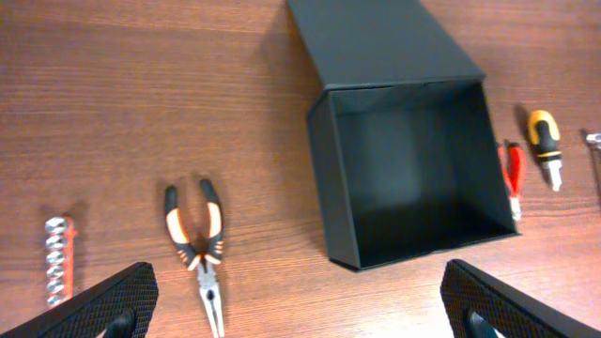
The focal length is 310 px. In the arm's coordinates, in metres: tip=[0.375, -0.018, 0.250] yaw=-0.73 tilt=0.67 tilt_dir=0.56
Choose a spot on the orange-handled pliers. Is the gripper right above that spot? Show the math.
Orange-handled pliers: at (201, 262)
Where the gripper would land: (250, 239)
Gap right in the image ~ -0.051 m
Gap up in the image ~ -0.022 m
Image right, in the arm's axes = (cos(yaw), sin(yaw)) = (cos(-0.73), sin(-0.73)) = (0.745, -0.667)
Image up, in the arm's axes = (-sin(yaw), cos(yaw)) = (0.667, 0.745)
Move = gap right * image right + gap up * image up = -0.051 * (0.745, -0.667) + (-0.022) * (0.667, 0.745) = (-0.053, 0.018) m
New position = tip + move = (0.375, -0.018) + (-0.053, 0.018) = (0.322, 0.000) m
Length of the move = sqrt((-0.053)**2 + 0.018**2) = 0.056 m
Lined up (within 0.02 m)? 0.056 >= 0.02, so no
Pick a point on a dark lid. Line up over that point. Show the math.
Dark lid: at (378, 43)
Where the gripper would land: (250, 239)
Gap right in the image ~ 0.140 m
Gap up in the image ~ 0.231 m
Image right, in the arm's axes = (cos(yaw), sin(yaw)) = (cos(-0.73), sin(-0.73)) = (0.745, -0.667)
Image up, in the arm's axes = (-sin(yaw), cos(yaw)) = (0.667, 0.745)
Move = gap right * image right + gap up * image up = 0.140 * (0.745, -0.667) + 0.231 * (0.667, 0.745) = (0.258, 0.079) m
New position = tip + move = (0.375, -0.018) + (0.258, 0.079) = (0.633, 0.061) m
Length of the move = sqrt(0.258**2 + 0.079**2) = 0.270 m
Lined up before the move (within 0.02 m)? 0.270 >= 0.02, so no
